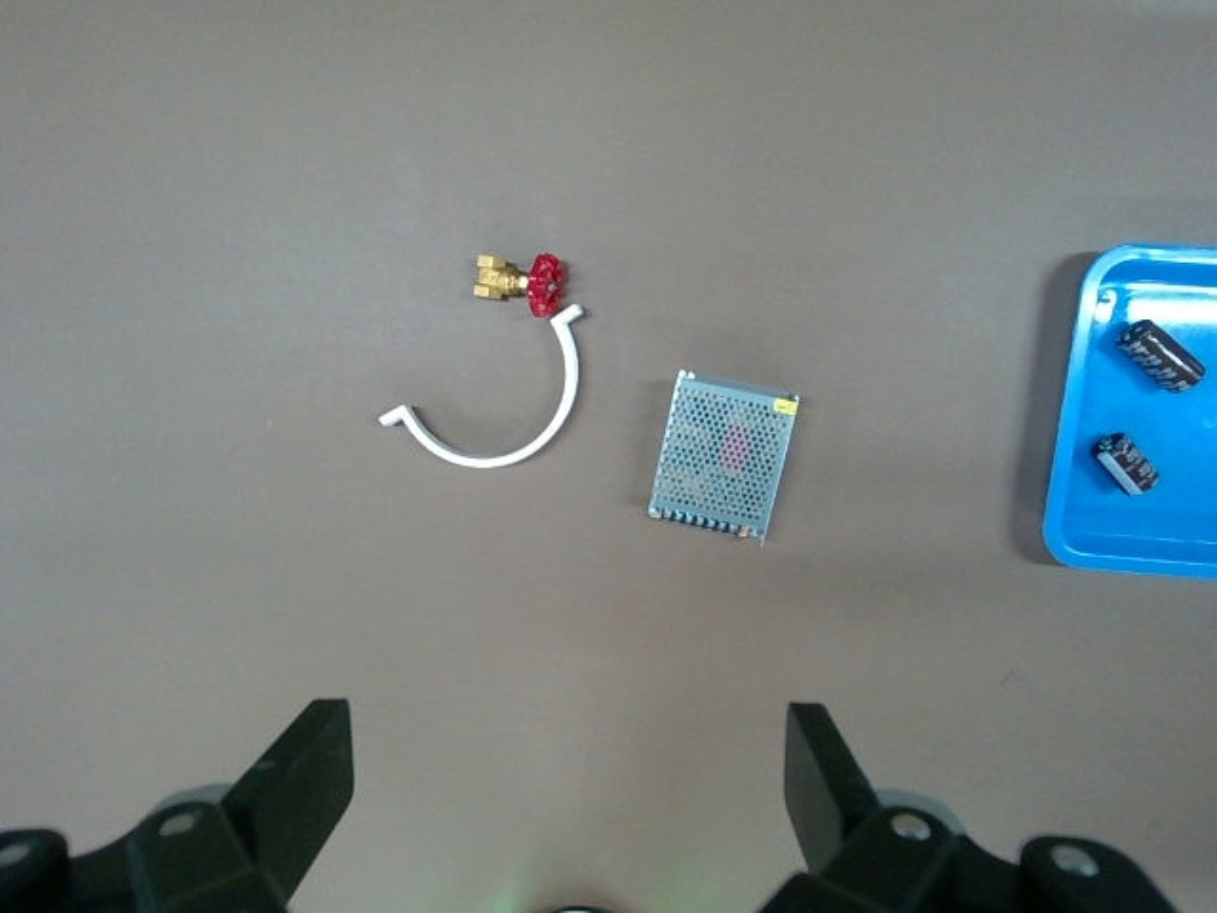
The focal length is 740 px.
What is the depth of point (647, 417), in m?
0.644
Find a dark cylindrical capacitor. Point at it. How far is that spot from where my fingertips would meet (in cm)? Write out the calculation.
Where the fingertips would meet: pixel (568, 743), depth ≈ 16.4 cm
Dark cylindrical capacitor: pixel (1122, 457), depth ≈ 59.7 cm
Forward = object depth − fingertip depth = 59.7 − 16.4 = 43.3 cm
Right of the fingertips ≈ 42.6 cm
Down from the fingertips ≈ -6.8 cm
Total distance = √(forward² + right² + down²) = √(43.3² + 42.6² + (-6.8)²) = 61.1 cm
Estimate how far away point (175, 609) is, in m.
0.697
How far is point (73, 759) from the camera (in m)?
0.725
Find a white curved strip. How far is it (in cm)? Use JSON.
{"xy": [400, 417], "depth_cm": 63.5}
